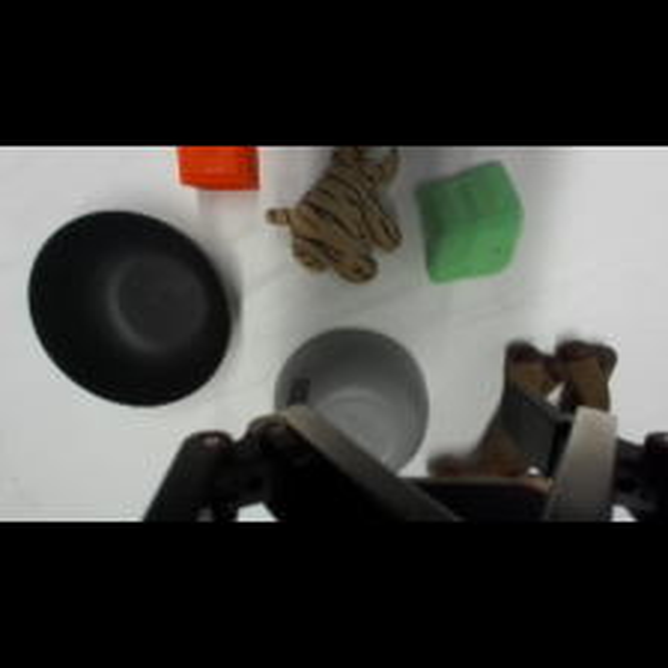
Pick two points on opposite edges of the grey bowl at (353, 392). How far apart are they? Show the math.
Physical size ≈ 15.6 cm
Edges: (293, 354), (426, 422)
Size in the image = √((426 - 293)² + (422 - 354)²) = 149 px
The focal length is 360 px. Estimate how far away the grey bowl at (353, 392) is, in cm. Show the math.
Depth = focal length · physical size / size in the image = 360 · 15.6 / 149 = 37.7 cm
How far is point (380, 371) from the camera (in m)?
0.36
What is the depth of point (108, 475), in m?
0.43
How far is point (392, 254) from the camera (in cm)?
37.0
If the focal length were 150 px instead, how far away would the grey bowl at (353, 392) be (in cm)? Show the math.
Depth = focal length · physical size / size in the image = 150 · 15.6 / 149 = 15.7 cm
